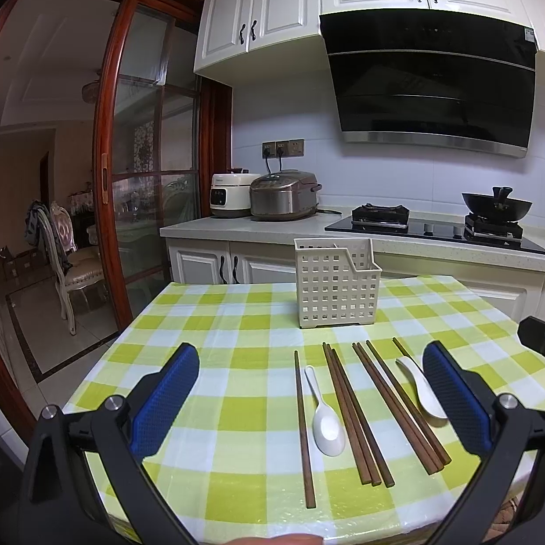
Is the measured width of the white perforated utensil basket seen at 337,274 below 32cm?
A: Yes
B: No
=> A: Yes
Where is the spoon seen at 328,433 relative to the black wok seen at 499,209 in the image, left or right?
A: right
B: left
=> B: left
The black wok seen at 499,209 is fixed in place. Closer to the camera or farther from it: which way does the spoon seen at 328,433 have to go to reach it?
A: closer
B: farther
=> B: farther
relative to the black wok seen at 499,209, is the chopstick seen at 413,409 left or right in the picture?
A: left
B: right
=> A: left
